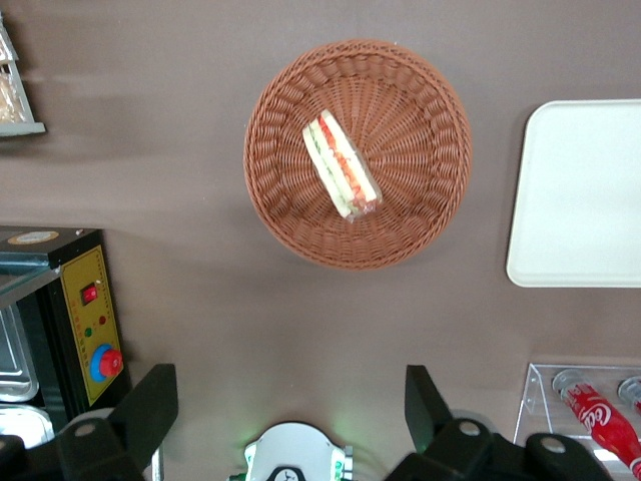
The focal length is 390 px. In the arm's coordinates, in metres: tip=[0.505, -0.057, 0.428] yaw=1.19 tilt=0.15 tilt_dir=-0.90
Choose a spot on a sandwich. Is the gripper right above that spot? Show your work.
Sandwich: pixel (342, 165)
Spot straight below the gripper: (334, 196)
Gap right in the picture ≈ 0.013 m
Gap up in the picture ≈ 0.054 m
Picture right, in the arm's axes = (cos(yaw), sin(yaw)) = (cos(1.19), sin(1.19)) = (0.372, 0.928)
Picture up, in the arm's axes = (-sin(yaw), cos(yaw)) = (-0.928, 0.372)
Move = gap right · picture right + gap up · picture up = 0.013 · (0.372, 0.928) + 0.054 · (-0.928, 0.372) = (-0.045, 0.032) m
Target = tip + move = (0.505, -0.057) + (-0.045, 0.032) = (0.460, -0.025) m
Distance to move = √((-0.045)² + 0.032²) = 0.055 m
Lined up (within 0.02 m)? 0.055 ≥ 0.02, so no
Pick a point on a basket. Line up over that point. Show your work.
Basket: pixel (420, 215)
Spot straight below the gripper: (334, 196)
Gap right in the picture ≈ 0.121 m
Gap up in the picture ≈ -0.024 m
Picture right, in the arm's axes = (cos(yaw), sin(yaw)) = (cos(1.19), sin(1.19)) = (0.372, 0.928)
Picture up, in the arm's axes = (-sin(yaw), cos(yaw)) = (-0.928, 0.372)
Move = gap right · picture right + gap up · picture up = 0.121 · (0.372, 0.928) + (-0.024) · (-0.928, 0.372) = (0.067, 0.103) m
Target = tip + move = (0.505, -0.057) + (0.067, 0.103) = (0.572, 0.046) m
Distance to move = √(0.067² + 0.103²) = 0.123 m
Lined up already (within 0.02 m)? 0.123 ≥ 0.02, so no
